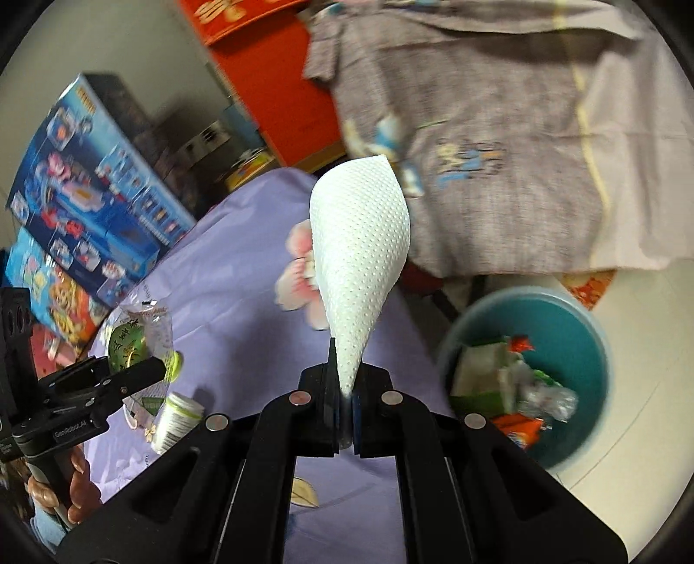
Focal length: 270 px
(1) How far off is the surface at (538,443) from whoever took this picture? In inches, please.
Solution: 7.8
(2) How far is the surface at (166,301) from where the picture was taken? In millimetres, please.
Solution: 468
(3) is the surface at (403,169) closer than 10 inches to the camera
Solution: No
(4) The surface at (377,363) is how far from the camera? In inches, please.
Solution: 9.2
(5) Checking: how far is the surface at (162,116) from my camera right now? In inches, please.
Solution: 24.1
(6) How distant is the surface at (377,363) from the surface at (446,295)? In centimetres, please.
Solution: 62.0
